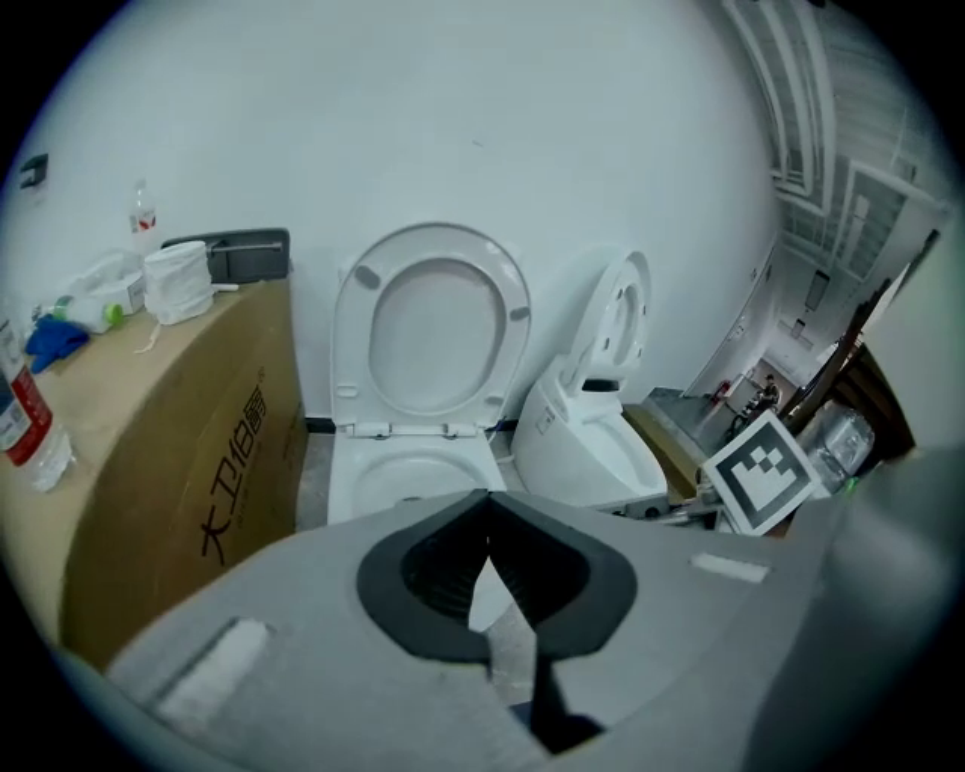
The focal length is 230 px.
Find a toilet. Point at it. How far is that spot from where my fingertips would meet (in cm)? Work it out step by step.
Where the fingertips would meet: at (500, 486), depth ~ 11.0 cm
Toilet: at (430, 330), depth ~ 38.4 cm
Forward = object depth - fingertip depth = 38.4 - 11.0 = 27.4 cm
Right of the fingertips ~ -10.3 cm
Down from the fingertips ~ -14.2 cm
Distance = sqrt(forward**2 + right**2 + down**2) = sqrt(27.4**2 + (-10.3)**2 + (-14.2)**2) = 32.5 cm
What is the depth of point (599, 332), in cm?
66.1
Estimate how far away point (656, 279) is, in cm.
89.4
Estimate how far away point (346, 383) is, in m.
0.355
